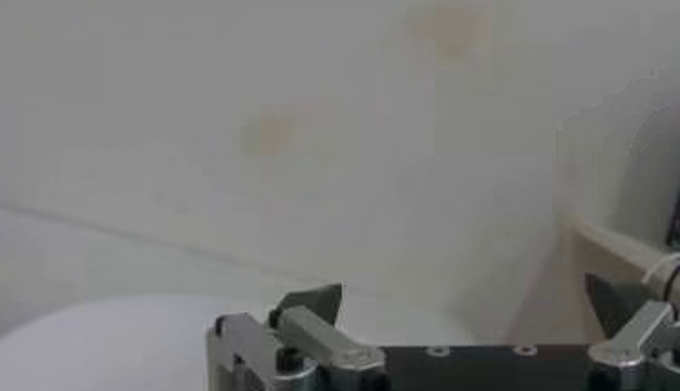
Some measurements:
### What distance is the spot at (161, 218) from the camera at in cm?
66.7

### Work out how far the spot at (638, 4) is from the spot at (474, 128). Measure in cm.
26.5

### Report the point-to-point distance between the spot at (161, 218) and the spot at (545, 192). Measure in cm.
44.2

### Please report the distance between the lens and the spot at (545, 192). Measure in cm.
72.4

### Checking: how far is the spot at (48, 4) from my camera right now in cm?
61.3

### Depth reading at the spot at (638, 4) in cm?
68.8

